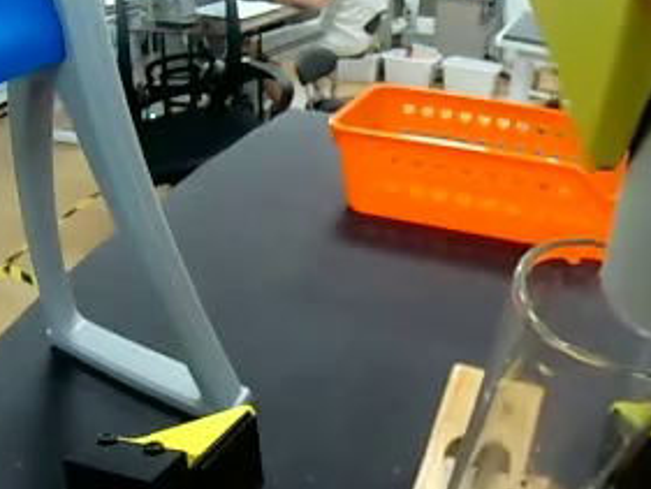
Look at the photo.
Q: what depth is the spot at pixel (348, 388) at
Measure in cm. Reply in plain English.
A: The camera sees the spot at pixel (348, 388) at a depth of 29.1 cm.
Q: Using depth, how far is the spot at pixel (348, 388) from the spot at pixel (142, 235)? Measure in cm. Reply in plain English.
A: The spot at pixel (348, 388) and the spot at pixel (142, 235) sit about 15.4 cm from each other.
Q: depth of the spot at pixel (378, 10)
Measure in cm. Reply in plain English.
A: From the lens, the spot at pixel (378, 10) is about 227.8 cm away.
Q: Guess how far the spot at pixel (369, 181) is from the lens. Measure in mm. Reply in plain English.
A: From the viewpoint of this photo, the spot at pixel (369, 181) is 438 mm away.
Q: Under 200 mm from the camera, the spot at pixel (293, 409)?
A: No.
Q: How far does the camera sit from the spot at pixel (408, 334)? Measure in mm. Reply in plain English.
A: Along the camera's viewing axis, the spot at pixel (408, 334) is 328 mm out.
